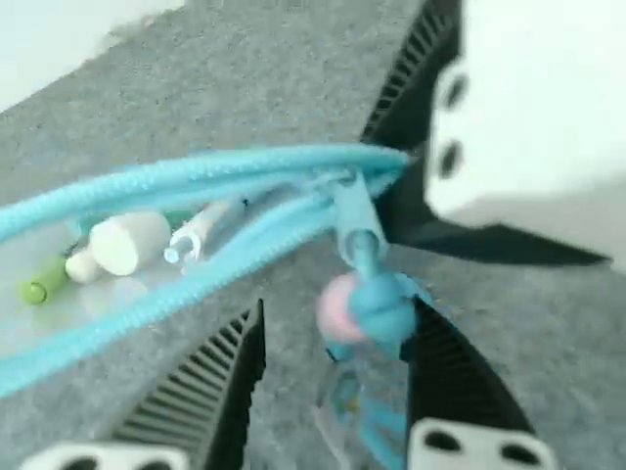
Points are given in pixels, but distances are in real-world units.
Prompt: Can you measure the spot at pixel (475, 297) to the spot at pixel (101, 169)?
Response: About 0.245 m.

Prompt: Can you measure the spot at pixel (305, 358) to the spot at pixel (194, 431)?
Response: About 0.132 m.

Prompt: Can you measure the spot at pixel (167, 388) to the spot at pixel (241, 88)?
Response: About 0.241 m.

